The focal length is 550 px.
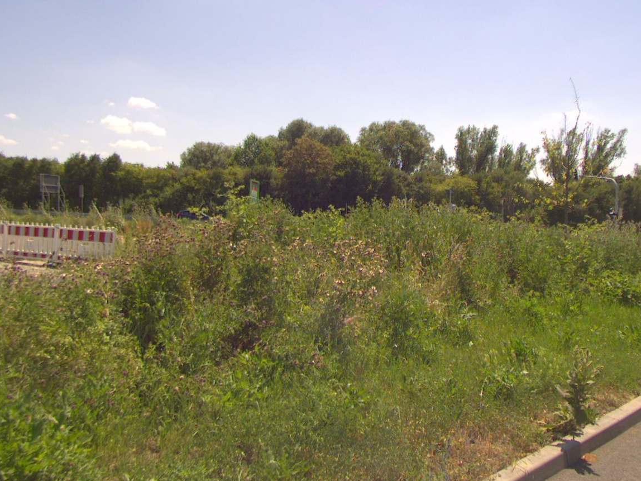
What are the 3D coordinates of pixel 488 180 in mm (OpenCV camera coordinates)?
(19514, -6747, 64583)

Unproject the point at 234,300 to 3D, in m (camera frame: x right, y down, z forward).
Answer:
(-0.81, 0.55, 5.24)

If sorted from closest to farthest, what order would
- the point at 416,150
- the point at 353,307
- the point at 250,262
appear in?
1. the point at 250,262
2. the point at 353,307
3. the point at 416,150

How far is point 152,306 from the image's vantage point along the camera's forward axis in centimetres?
470

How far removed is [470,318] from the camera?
676 cm

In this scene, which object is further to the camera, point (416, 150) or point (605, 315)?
point (416, 150)

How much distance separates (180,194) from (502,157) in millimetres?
41710

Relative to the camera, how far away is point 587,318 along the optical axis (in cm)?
782

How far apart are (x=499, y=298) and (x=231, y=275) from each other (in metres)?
4.44

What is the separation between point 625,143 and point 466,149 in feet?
67.2

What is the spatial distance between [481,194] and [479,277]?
198 feet

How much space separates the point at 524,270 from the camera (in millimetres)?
9721

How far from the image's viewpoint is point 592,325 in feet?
24.8

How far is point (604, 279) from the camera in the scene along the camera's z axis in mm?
10750

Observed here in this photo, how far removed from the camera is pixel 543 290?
9482 mm

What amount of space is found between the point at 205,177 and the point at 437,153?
3249 cm

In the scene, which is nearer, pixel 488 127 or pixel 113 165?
pixel 113 165

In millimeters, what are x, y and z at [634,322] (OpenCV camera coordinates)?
(4334, 1091, 7729)

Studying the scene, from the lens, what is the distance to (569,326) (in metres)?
7.08

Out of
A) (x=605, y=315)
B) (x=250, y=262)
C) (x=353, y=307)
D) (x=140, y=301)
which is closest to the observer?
(x=140, y=301)

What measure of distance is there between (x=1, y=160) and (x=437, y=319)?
7749 centimetres

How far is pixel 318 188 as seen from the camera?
61407mm

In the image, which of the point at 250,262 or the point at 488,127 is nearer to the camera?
the point at 250,262
